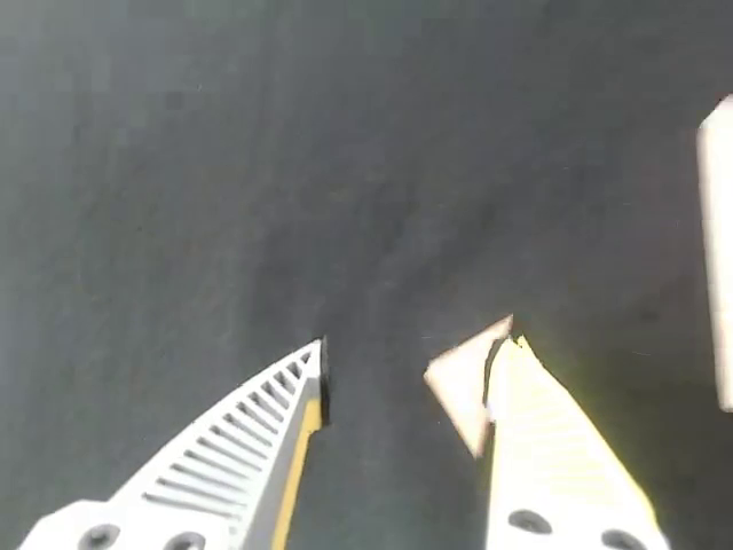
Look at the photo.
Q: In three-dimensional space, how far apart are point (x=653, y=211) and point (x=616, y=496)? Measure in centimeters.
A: 15.6
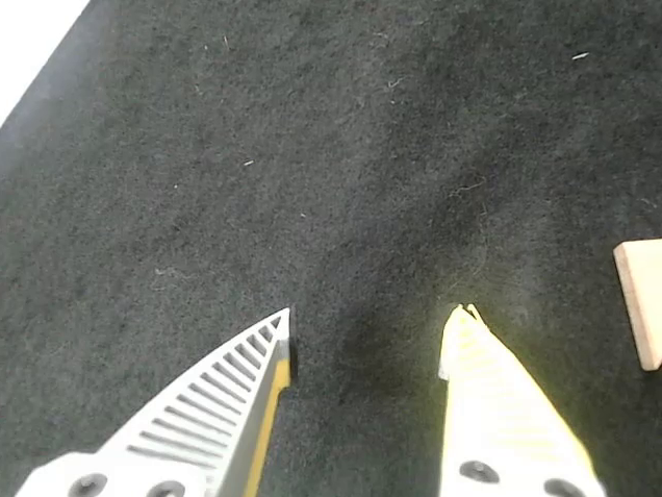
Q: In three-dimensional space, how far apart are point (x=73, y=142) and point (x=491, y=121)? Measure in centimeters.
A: 14.4
